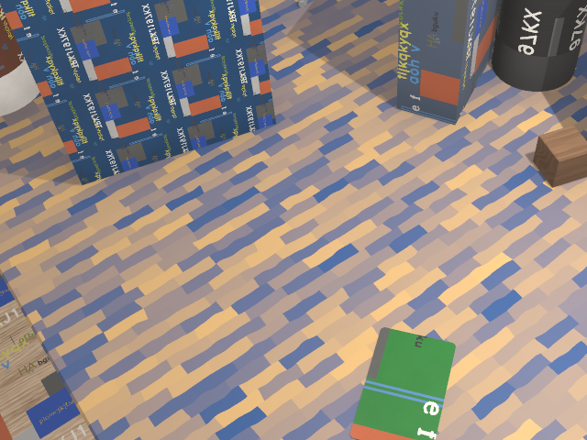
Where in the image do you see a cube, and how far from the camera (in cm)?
[563, 156], 59.3 cm

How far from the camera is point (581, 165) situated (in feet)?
1.98

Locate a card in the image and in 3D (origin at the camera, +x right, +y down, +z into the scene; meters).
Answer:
(404, 388), at (0.075, 0.114, 0.515)

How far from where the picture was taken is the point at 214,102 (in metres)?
0.65

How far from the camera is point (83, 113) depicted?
0.61 meters

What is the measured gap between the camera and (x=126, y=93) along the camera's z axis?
1.992ft

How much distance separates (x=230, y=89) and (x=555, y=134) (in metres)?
0.27

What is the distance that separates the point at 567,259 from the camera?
570 mm

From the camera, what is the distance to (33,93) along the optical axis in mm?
735

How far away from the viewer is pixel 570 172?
0.61m

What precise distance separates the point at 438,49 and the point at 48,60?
0.30 metres

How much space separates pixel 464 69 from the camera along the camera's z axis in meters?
0.63

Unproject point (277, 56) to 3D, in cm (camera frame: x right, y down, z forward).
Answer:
(-1.6, -16.0, 74.9)

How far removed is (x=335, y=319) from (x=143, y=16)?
0.26 m

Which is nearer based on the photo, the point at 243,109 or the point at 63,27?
the point at 63,27

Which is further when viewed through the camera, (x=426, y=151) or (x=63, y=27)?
(x=426, y=151)

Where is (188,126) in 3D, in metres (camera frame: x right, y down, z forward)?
(-0.089, -0.080, 0.654)

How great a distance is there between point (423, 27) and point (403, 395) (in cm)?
28.9
